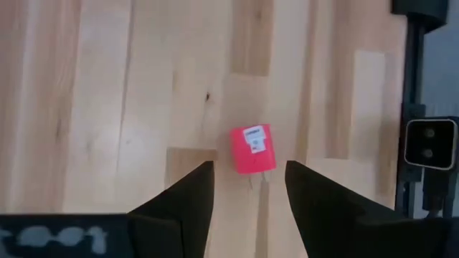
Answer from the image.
The Euclidean distance from the gripper fingertips to the pink charger block at pixel 252,149 is 8.0 cm.
